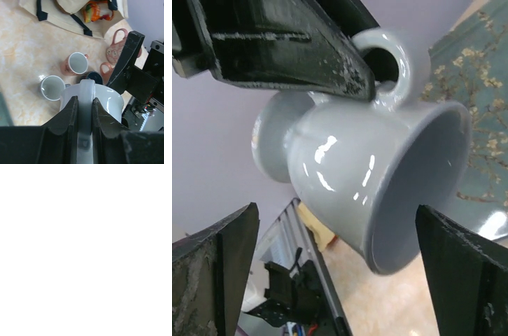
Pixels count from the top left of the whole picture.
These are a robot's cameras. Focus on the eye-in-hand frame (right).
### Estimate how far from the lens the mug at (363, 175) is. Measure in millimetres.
114

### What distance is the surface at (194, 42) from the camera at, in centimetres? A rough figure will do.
14

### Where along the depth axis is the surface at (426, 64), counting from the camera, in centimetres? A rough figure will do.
11

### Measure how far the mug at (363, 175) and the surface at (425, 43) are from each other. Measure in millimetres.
686

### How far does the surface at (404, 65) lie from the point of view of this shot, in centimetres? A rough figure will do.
11

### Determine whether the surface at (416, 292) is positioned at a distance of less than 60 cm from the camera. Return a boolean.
true

